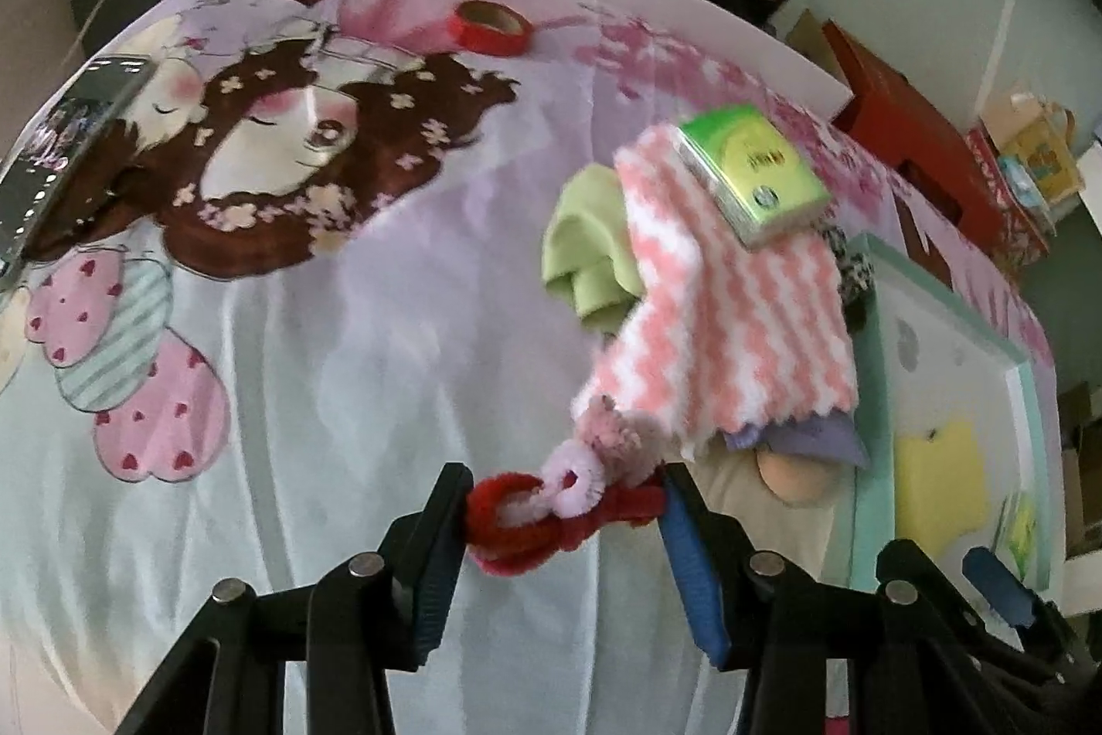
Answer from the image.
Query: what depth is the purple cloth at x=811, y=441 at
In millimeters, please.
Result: 168 millimeters
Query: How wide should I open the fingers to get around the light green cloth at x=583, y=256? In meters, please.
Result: 0.037 meters
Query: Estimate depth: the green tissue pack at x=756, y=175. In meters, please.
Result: 0.176 meters
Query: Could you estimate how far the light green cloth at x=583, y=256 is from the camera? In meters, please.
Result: 0.190 meters
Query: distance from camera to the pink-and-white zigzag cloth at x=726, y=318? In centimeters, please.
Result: 16.9 centimeters
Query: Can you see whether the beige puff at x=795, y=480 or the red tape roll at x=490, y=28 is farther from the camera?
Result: the red tape roll
